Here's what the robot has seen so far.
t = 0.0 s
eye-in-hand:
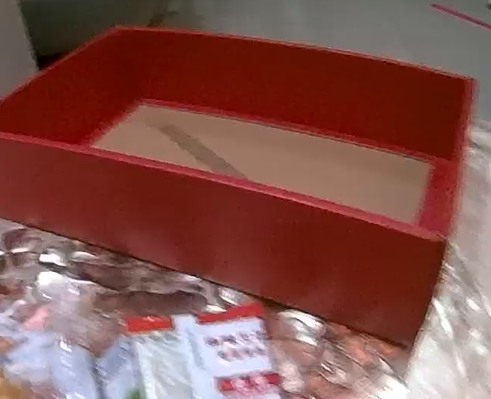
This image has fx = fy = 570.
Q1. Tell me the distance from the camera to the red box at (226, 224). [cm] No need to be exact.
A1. 27 cm

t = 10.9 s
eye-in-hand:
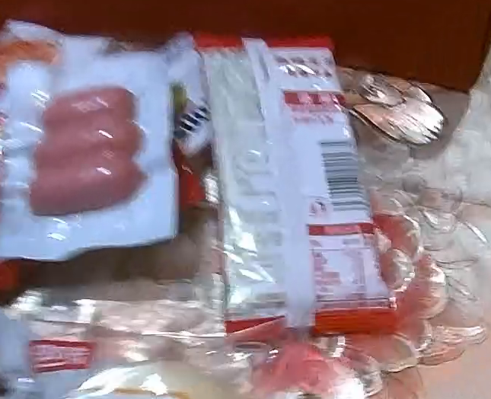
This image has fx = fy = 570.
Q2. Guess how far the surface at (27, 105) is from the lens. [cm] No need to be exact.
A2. 22 cm

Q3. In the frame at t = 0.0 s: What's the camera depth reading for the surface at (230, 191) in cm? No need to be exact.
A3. 26 cm

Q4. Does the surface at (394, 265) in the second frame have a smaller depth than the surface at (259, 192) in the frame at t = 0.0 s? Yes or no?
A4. yes

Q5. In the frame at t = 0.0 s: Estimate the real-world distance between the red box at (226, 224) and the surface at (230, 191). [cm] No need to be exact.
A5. 2 cm

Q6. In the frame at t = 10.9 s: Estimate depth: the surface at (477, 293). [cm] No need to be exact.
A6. 21 cm

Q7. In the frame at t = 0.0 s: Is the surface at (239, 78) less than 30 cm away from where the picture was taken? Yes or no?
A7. no

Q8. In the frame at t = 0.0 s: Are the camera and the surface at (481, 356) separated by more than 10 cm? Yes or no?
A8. yes

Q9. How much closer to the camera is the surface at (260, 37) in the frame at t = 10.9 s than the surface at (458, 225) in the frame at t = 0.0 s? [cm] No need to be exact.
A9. 7 cm

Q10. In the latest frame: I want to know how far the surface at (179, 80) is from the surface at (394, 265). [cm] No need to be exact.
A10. 11 cm

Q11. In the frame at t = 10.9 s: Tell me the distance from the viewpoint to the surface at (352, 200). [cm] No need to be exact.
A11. 21 cm

